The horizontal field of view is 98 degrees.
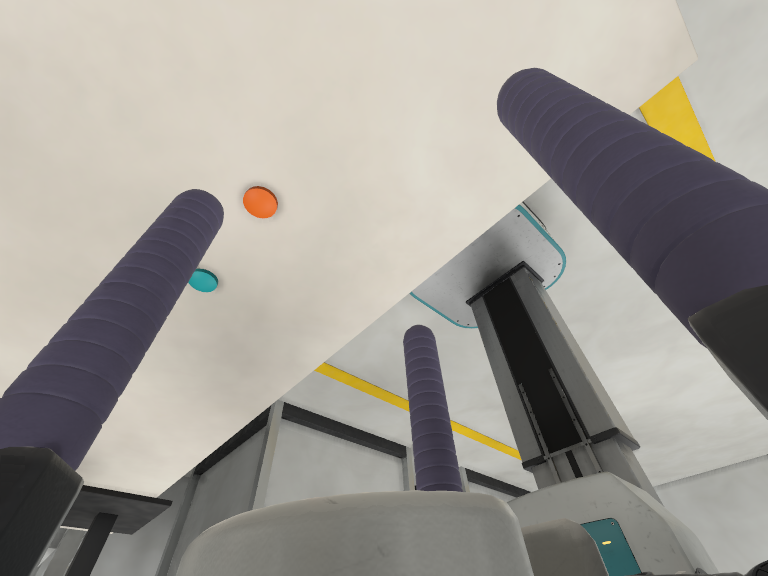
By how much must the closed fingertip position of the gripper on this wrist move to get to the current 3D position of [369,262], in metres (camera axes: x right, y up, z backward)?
(-0.016, 0.009, -0.296)

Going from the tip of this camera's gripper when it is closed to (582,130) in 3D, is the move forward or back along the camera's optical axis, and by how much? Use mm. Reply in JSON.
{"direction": "back", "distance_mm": 75}

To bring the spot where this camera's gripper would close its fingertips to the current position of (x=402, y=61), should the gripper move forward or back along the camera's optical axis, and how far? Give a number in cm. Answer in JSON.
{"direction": "forward", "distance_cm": 15.3}

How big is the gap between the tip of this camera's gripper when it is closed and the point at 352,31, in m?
0.233

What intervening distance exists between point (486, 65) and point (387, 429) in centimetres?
259.5

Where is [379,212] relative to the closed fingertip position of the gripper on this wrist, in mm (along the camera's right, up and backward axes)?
(-3, 63, -249)

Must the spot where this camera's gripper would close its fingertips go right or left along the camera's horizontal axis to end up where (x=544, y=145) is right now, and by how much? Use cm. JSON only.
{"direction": "right", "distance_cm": 3.7}

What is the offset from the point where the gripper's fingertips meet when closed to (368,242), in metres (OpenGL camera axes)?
(-0.017, 0.032, -0.275)

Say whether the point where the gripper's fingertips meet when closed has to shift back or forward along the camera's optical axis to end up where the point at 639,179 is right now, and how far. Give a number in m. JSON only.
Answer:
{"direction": "back", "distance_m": 0.089}

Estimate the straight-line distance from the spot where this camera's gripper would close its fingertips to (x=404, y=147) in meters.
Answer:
0.234

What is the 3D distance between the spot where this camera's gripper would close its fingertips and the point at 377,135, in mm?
230

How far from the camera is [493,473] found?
3248 mm

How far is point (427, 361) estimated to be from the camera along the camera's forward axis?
0.157 metres

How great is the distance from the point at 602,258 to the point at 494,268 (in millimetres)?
684

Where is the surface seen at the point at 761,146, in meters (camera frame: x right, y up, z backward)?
(1.371, 0.514, -1.221)

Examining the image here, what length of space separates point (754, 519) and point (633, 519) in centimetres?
432.3

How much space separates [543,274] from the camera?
1242mm

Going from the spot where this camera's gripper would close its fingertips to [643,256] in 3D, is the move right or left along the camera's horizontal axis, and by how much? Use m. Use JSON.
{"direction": "right", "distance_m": 0.039}

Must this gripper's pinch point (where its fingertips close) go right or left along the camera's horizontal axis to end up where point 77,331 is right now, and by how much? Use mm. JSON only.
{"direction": "left", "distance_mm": 62}

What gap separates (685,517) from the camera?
134.25 inches
